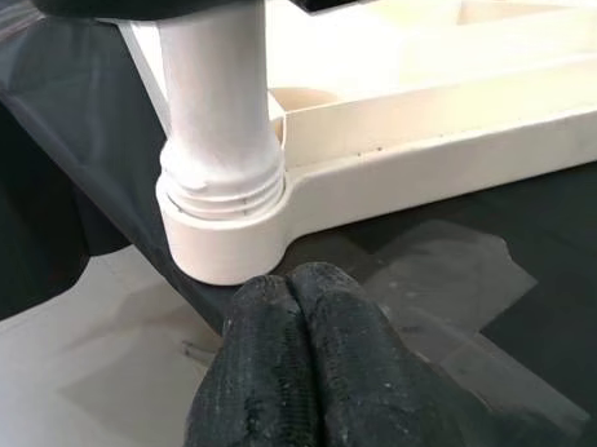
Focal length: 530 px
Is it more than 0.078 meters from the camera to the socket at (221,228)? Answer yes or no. yes
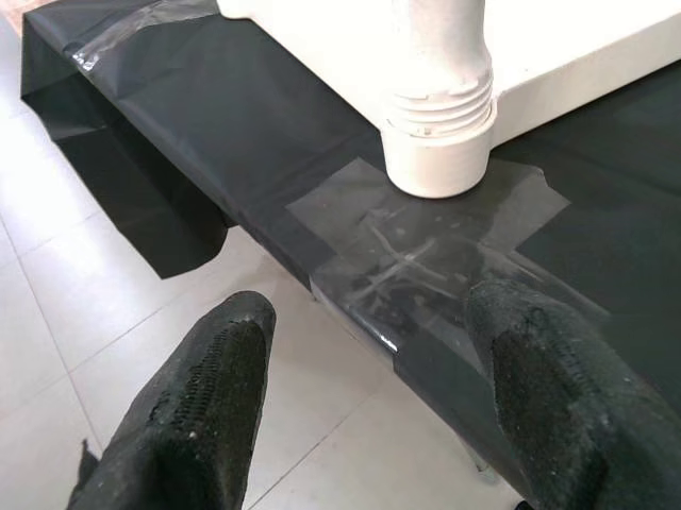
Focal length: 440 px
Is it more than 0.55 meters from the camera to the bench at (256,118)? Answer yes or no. no
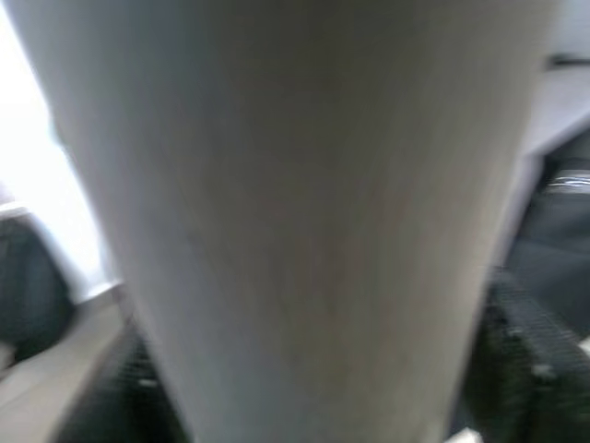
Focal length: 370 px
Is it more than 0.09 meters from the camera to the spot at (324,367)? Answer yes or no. no
